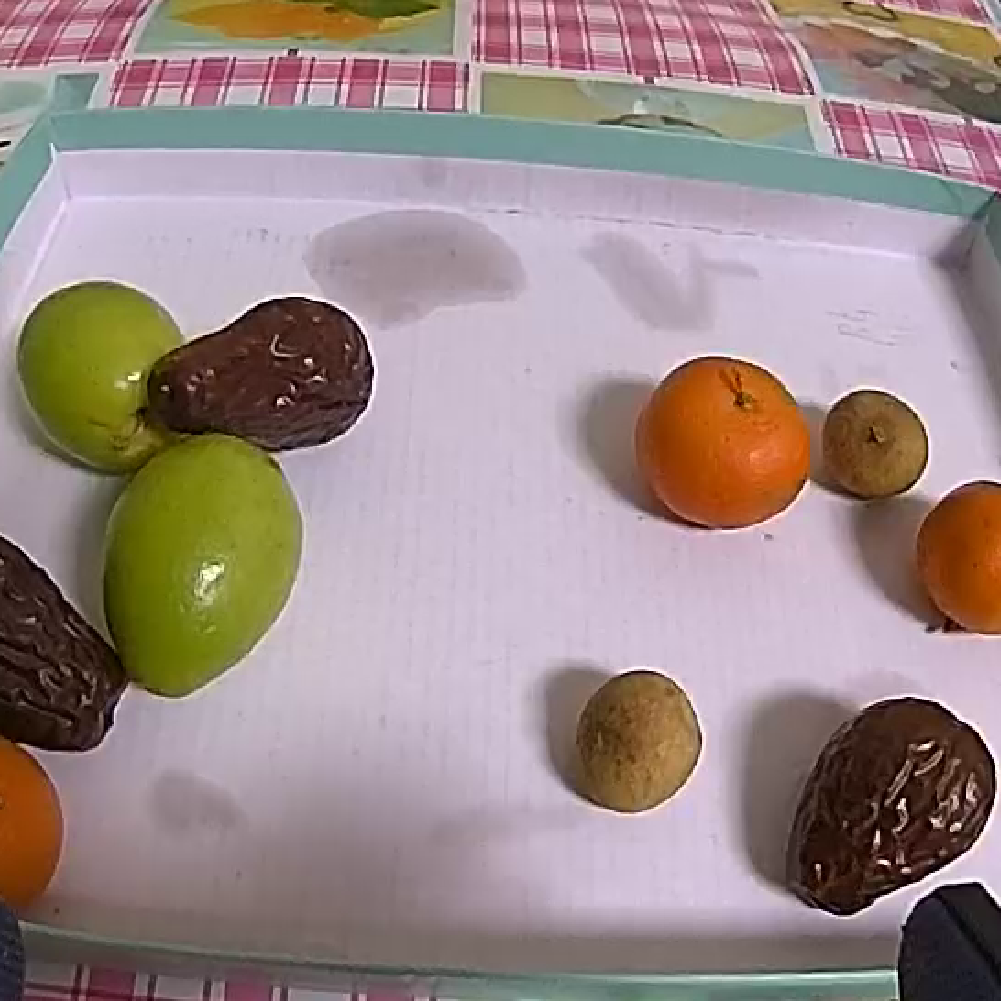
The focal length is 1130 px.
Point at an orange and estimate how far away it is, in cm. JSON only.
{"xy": [717, 442], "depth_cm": 23.5}
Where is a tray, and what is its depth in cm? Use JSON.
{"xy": [362, 807], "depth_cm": 21.5}
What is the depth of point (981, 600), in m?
0.227
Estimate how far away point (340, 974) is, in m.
0.178
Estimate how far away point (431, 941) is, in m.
0.201
